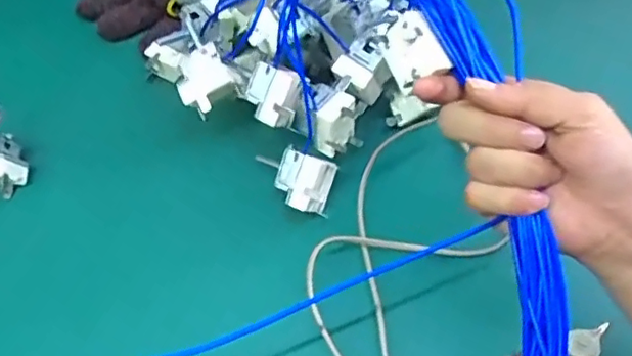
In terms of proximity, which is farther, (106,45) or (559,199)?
(106,45)

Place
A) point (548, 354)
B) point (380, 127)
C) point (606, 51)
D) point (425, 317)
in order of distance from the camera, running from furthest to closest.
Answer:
point (606, 51)
point (380, 127)
point (425, 317)
point (548, 354)

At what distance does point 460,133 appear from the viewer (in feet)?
0.97

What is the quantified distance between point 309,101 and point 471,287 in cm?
16.1

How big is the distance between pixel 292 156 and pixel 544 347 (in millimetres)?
197

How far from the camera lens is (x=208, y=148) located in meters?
0.46

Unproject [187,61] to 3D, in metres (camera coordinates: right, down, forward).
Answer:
(-0.084, -0.076, 0.396)

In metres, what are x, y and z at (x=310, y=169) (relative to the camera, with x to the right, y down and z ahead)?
(-0.004, -0.006, 0.403)

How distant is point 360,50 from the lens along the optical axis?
15.95 inches

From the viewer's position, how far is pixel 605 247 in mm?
294

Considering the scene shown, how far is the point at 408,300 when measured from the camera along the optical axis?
0.40 m

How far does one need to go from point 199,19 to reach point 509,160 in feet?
0.84

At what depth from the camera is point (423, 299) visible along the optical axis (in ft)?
1.30

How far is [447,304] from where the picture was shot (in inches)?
15.53

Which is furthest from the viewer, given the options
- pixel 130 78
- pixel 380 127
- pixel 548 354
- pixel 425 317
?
pixel 130 78

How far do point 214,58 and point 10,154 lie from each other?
0.545 ft

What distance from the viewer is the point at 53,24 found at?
0.52 metres

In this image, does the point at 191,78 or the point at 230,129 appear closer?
the point at 191,78

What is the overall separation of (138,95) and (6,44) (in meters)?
0.13

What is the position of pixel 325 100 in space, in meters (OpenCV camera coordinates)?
(0.007, -0.052, 0.406)

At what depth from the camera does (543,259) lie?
0.951 ft

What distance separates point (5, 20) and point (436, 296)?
42.0cm

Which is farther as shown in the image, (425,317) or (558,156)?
(425,317)
